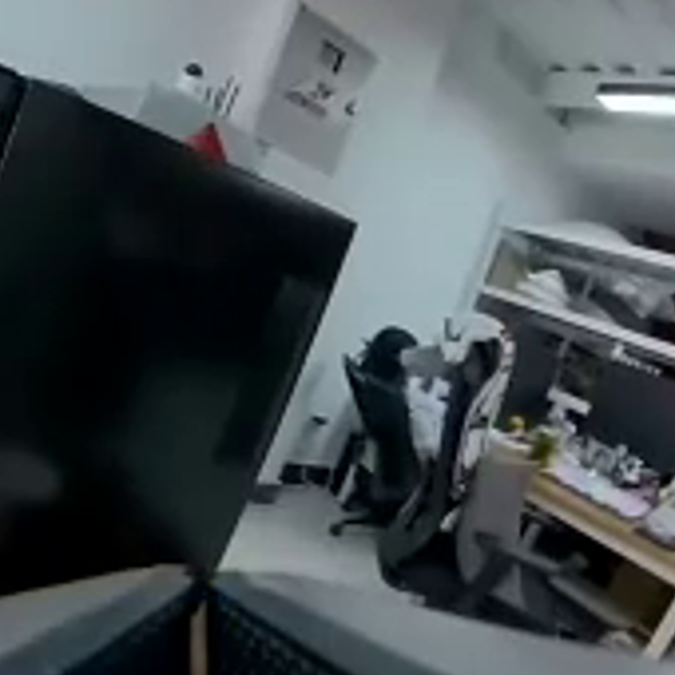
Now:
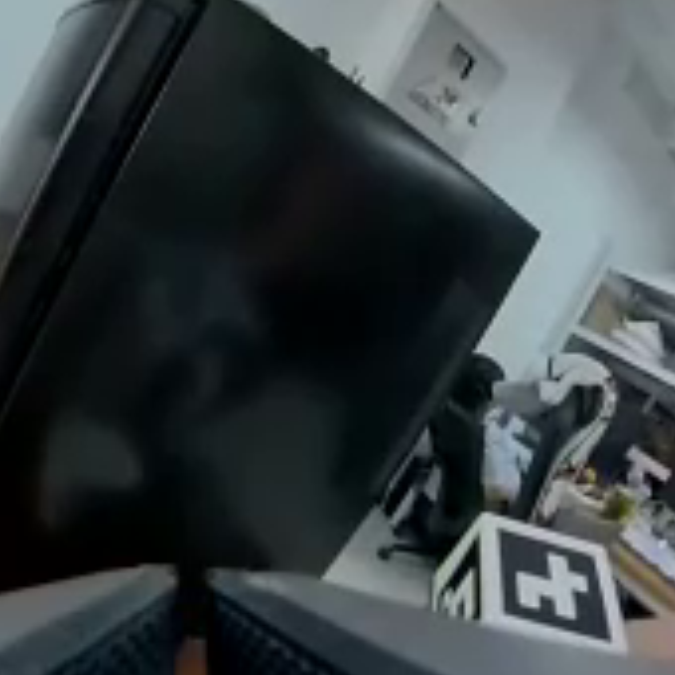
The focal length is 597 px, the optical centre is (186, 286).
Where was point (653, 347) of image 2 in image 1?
[557, 293]
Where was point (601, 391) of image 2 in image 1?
[499, 342]
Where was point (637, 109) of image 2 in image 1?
[509, 74]
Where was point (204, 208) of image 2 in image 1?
[50, 256]
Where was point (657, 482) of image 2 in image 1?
[579, 417]
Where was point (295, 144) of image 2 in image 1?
[117, 192]
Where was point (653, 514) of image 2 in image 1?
[580, 447]
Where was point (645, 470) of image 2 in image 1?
[566, 408]
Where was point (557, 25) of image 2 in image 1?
[419, 8]
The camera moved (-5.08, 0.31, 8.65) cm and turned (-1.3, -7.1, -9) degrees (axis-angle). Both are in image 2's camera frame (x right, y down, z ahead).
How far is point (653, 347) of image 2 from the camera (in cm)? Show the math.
Same point in image 1: (557, 293)
Lens distortion: too large to triangulate
Depth ≈ 277.9 cm
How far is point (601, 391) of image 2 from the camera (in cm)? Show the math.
Same point in image 1: (499, 342)
Lens distortion: too large to triangulate
Depth ≈ 139.4 cm
